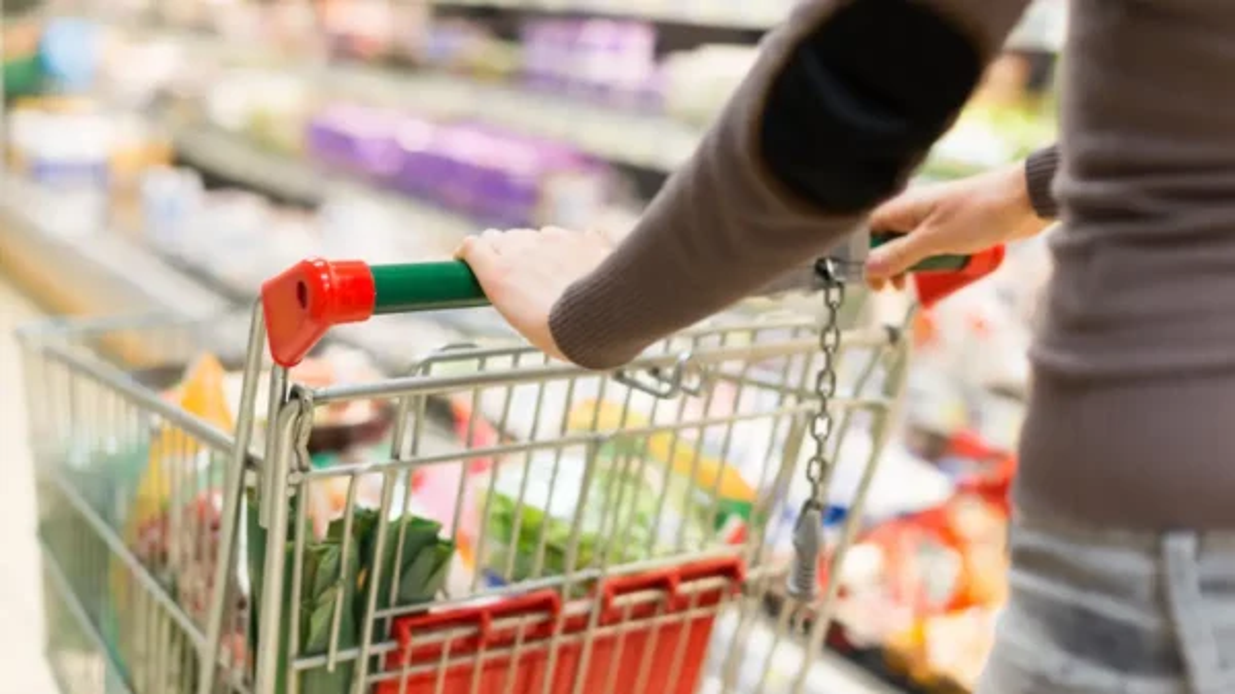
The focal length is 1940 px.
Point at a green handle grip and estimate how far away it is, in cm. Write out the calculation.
Pixel: (468, 291)
Edges: (377, 291), (970, 258)
Size in the image = √((970 - 377)² + (291 - 258)²) = 594 px
True size ≈ 37.7 cm
Distance = focal length × true size / size in the image = 1940 × 37.7 / 594 = 123.1 cm
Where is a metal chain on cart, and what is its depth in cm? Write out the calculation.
Pixel: (820, 441)
Edges: (803, 602), (832, 264)
Size in the image = √((832 - 803)² + (602 - 264)²) = 339 px
True size ≈ 23.8 cm
Distance = focal length × true size / size in the image = 1940 × 23.8 / 339 = 136.2 cm
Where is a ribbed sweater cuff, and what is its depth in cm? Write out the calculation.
Pixel: (1042, 182)
Edges: (1042, 149), (1046, 219)
Size in the image = √((1046 - 1042)² + (219 - 149)²) = 70 px
True size ≈ 5.0 cm
Distance = focal length × true size / size in the image = 1940 × 5.0 / 70 = 138.6 cm
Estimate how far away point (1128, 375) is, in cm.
104.0
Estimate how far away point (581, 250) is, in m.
1.264
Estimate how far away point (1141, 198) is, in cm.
103.5
